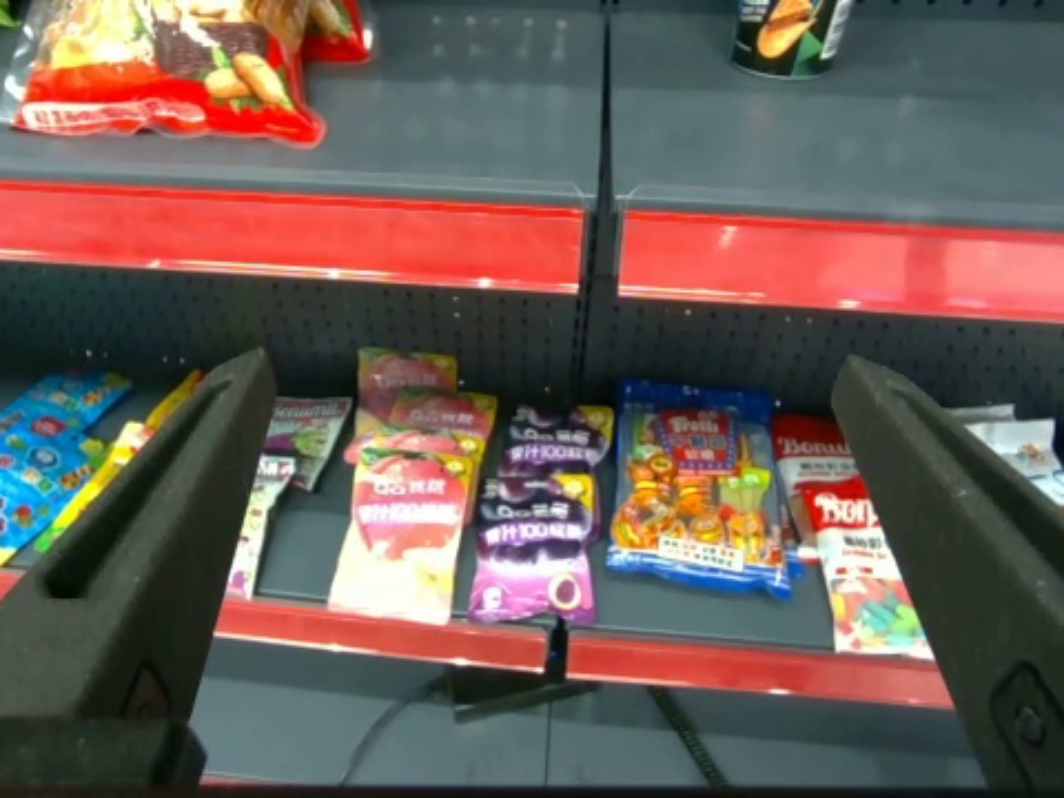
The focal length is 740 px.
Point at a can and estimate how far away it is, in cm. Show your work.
Position in the image: (768, 54)
Edges: (734, 38), (841, 38)
Size in the image = 841 − 734 = 107 px
Real size ≈ 6.1 cm
Depth = focal length × real size ÷ size in the image = 740 × 6.1 ÷ 107 = 42.2 cm
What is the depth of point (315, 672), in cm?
94.3
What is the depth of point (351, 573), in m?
0.65
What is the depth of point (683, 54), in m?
0.48
